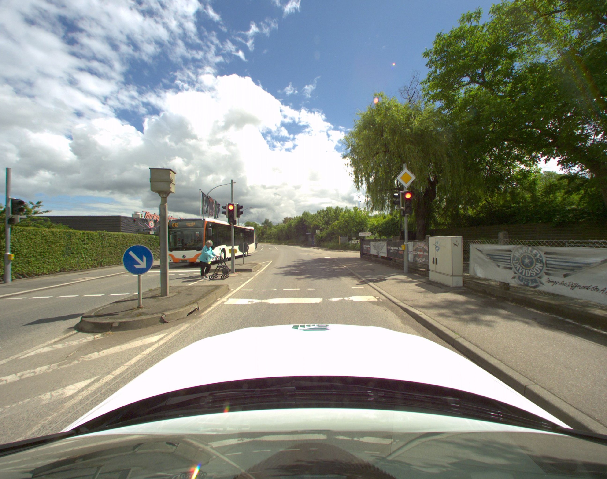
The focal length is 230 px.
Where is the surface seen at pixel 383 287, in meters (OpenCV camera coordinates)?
(2.24, 1.43, 6.68)

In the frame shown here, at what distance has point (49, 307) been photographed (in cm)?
549

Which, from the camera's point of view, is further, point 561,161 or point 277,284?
point 561,161

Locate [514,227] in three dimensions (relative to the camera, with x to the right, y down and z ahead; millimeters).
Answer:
(13110, -686, 14396)

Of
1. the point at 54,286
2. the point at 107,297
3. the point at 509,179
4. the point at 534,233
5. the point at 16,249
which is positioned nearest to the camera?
the point at 107,297

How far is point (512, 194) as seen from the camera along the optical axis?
56.8 feet

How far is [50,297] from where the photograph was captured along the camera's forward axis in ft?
21.9

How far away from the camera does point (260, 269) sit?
464 inches

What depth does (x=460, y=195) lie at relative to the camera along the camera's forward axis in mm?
15514

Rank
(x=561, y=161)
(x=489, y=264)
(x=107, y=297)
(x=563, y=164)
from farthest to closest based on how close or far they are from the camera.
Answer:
(x=563, y=164)
(x=561, y=161)
(x=107, y=297)
(x=489, y=264)

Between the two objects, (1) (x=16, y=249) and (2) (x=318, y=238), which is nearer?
(1) (x=16, y=249)

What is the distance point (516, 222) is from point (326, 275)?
13925 mm

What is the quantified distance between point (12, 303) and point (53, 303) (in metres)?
1.15

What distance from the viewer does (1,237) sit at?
8.37m

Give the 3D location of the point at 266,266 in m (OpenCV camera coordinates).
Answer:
(-2.40, 1.61, 13.23)

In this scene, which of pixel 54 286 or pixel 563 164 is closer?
pixel 54 286

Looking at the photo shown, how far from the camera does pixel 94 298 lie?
6.34m

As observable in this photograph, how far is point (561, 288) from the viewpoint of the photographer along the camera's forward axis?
383cm

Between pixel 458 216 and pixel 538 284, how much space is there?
658 inches

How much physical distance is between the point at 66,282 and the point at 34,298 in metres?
2.46

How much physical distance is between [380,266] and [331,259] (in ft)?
19.4

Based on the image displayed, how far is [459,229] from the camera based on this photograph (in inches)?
710

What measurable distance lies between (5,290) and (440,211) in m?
25.3
